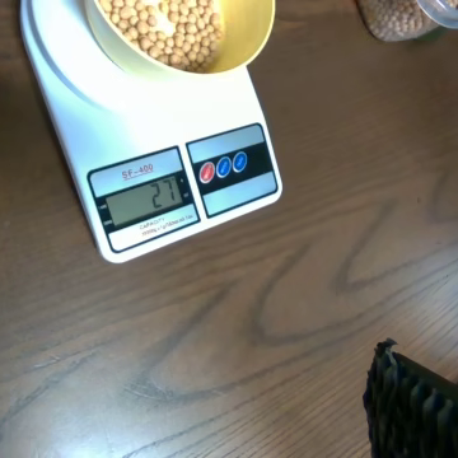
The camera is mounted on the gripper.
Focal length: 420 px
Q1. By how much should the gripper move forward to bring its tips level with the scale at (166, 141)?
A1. Roughly 20.9 centimetres.

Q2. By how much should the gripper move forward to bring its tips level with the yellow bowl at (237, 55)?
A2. Roughly 21.1 centimetres.

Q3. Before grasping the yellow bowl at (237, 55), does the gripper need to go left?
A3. No.

